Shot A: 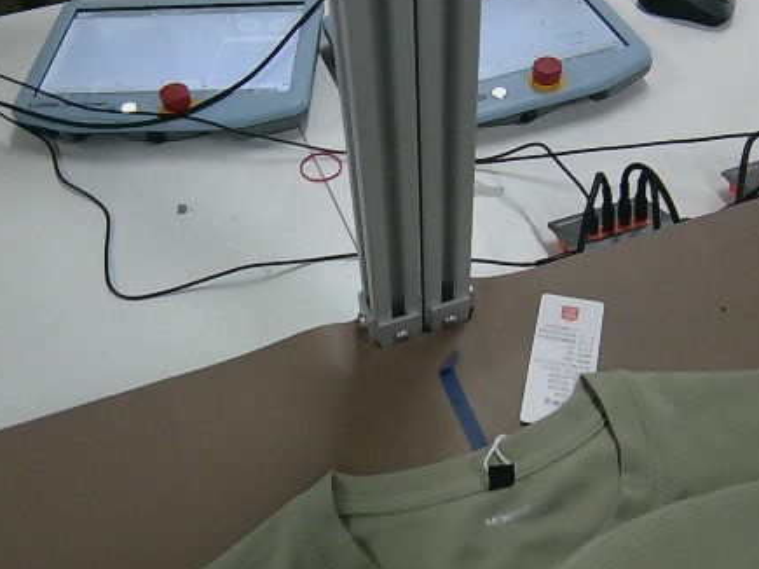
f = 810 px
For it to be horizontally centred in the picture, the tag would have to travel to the left.
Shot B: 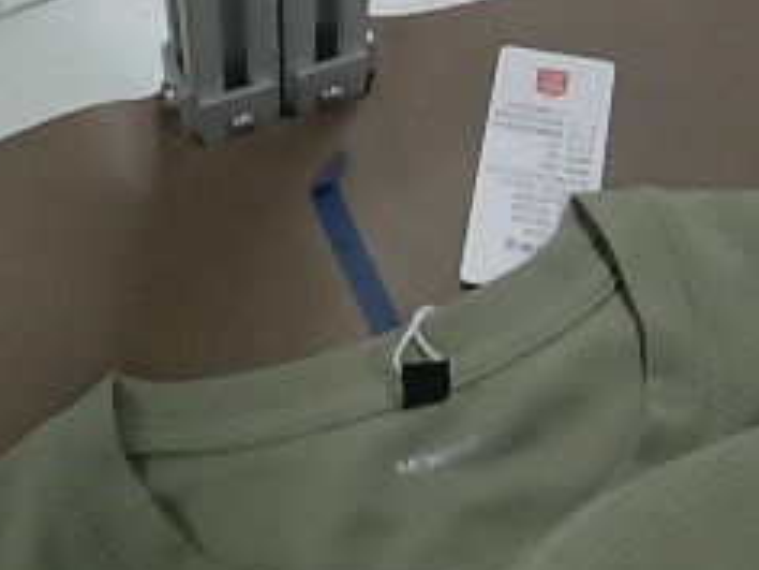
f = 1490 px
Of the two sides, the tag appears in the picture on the right.
